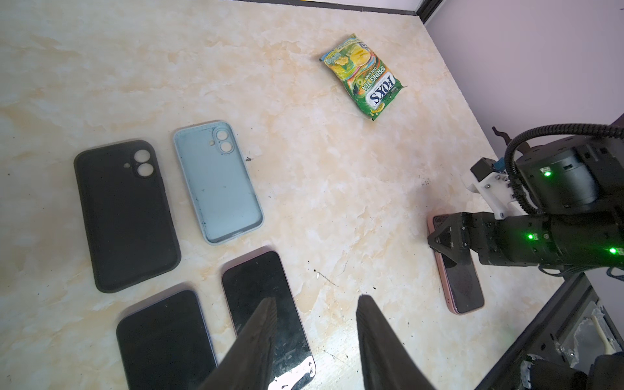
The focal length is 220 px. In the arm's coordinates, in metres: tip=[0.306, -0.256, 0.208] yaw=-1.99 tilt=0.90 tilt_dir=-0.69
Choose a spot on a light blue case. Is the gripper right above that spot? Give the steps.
Light blue case: pixel (226, 203)
Spot straight below the gripper: (261, 292)
Offset right in the image ~ -0.054 m
Offset up in the image ~ 0.100 m
Image right, in the arm's axes = (cos(yaw), sin(yaw)) = (cos(-1.99), sin(-1.99)) = (-0.407, -0.913)
Image up, in the arm's axes = (-sin(yaw), cos(yaw)) = (0.913, -0.407)
Move = offset right * image right + offset up * image up = -0.054 * (-0.407, -0.913) + 0.100 * (0.913, -0.407) = (0.113, 0.009) m
Target = tip + move = (0.306, -0.256) + (0.113, 0.009) = (0.419, -0.247) m
Length of the move = sqrt(0.113**2 + 0.009**2) = 0.113 m
Lined up (within 0.02 m)? 0.113 >= 0.02, so no
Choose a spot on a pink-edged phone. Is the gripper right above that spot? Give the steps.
Pink-edged phone: pixel (458, 277)
Spot straight below the gripper: (261, 292)
Offset right in the image ~ 0.317 m
Offset up in the image ~ 0.015 m
Image right, in the arm's axes = (cos(yaw), sin(yaw)) = (cos(-1.99), sin(-1.99)) = (-0.407, -0.913)
Image up, in the arm's axes = (-sin(yaw), cos(yaw)) = (0.913, -0.407)
Move = offset right * image right + offset up * image up = 0.317 * (-0.407, -0.913) + 0.015 * (0.913, -0.407) = (-0.115, -0.296) m
Target = tip + move = (0.306, -0.256) + (-0.115, -0.296) = (0.191, -0.552) m
Length of the move = sqrt((-0.115)**2 + (-0.296)**2) = 0.318 m
Lined up (within 0.02 m)? 0.318 >= 0.02, so no
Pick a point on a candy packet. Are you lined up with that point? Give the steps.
Candy packet: pixel (369, 82)
Spot straight below the gripper: (261, 292)
Offset right in the image ~ 0.171 m
Offset up in the image ~ 0.342 m
Image right, in the arm's axes = (cos(yaw), sin(yaw)) = (cos(-1.99), sin(-1.99)) = (-0.407, -0.913)
Image up, in the arm's axes = (-sin(yaw), cos(yaw)) = (0.913, -0.407)
Move = offset right * image right + offset up * image up = 0.171 * (-0.407, -0.913) + 0.342 * (0.913, -0.407) = (0.243, -0.295) m
Target = tip + move = (0.306, -0.256) + (0.243, -0.295) = (0.549, -0.551) m
Length of the move = sqrt(0.243**2 + (-0.295)**2) = 0.382 m
Lined up (within 0.02 m)? 0.382 >= 0.02, so no
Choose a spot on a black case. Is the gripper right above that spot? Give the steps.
Black case: pixel (128, 224)
Spot straight below the gripper: (261, 292)
Offset right in the image ~ -0.149 m
Offset up in the image ~ 0.067 m
Image right, in the arm's axes = (cos(yaw), sin(yaw)) = (cos(-1.99), sin(-1.99)) = (-0.407, -0.913)
Image up, in the arm's axes = (-sin(yaw), cos(yaw)) = (0.913, -0.407)
Move = offset right * image right + offset up * image up = -0.149 * (-0.407, -0.913) + 0.067 * (0.913, -0.407) = (0.122, 0.109) m
Target = tip + move = (0.306, -0.256) + (0.122, 0.109) = (0.428, -0.147) m
Length of the move = sqrt(0.122**2 + 0.109**2) = 0.164 m
Lined up (within 0.02 m)? 0.164 >= 0.02, so no
